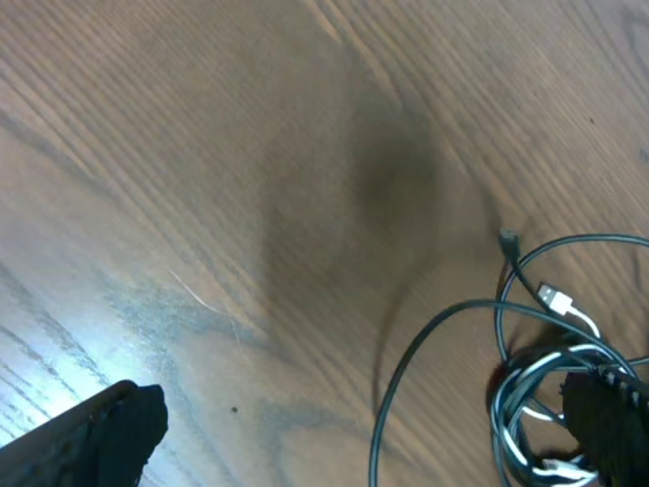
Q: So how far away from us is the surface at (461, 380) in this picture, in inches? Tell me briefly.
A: The surface at (461, 380) has a depth from the camera of 11.8 in.
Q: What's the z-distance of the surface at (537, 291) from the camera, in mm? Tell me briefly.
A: The surface at (537, 291) has a depth from the camera of 324 mm.
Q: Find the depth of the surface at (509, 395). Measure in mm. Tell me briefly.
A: The estimated depth of the surface at (509, 395) from the camera is 303 mm.
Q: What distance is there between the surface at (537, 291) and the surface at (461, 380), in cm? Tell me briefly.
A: The straight-line distance between the surface at (537, 291) and the surface at (461, 380) is 9.3 cm.
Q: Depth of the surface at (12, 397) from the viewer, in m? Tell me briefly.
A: Looking through the camera, the surface at (12, 397) is about 0.242 m away.
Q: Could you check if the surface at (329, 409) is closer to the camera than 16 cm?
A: No.
